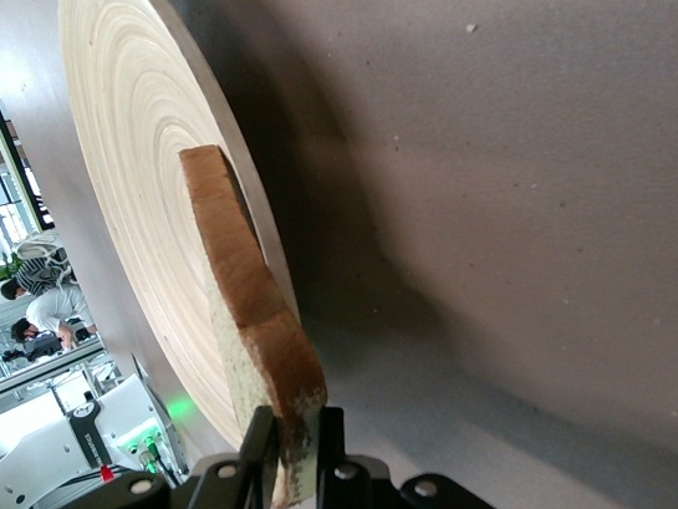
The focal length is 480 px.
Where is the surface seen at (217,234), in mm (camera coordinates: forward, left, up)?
(163, 41, 7)

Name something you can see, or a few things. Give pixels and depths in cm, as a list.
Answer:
- plate (131, 197): 36.0 cm
- bread (248, 296): 15.0 cm

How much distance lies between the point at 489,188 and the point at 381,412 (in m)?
0.13

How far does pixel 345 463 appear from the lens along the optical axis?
120 millimetres

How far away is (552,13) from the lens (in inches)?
4.17

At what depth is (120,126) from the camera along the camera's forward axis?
323 mm

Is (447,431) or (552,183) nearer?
(552,183)

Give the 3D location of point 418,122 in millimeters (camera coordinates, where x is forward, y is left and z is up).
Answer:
(147, -24, 40)

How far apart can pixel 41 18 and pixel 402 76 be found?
52.6 cm

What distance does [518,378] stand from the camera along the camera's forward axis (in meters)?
0.15

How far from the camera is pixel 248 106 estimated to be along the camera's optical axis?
22.4cm

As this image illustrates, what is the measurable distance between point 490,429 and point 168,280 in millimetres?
272

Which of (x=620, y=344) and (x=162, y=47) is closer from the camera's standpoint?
(x=620, y=344)

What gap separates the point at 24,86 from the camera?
74.7 cm

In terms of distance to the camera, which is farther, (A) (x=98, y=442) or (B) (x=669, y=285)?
(A) (x=98, y=442)

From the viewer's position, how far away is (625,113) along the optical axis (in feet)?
0.33

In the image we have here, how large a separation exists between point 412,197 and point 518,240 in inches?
1.58

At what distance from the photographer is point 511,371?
0.15 meters
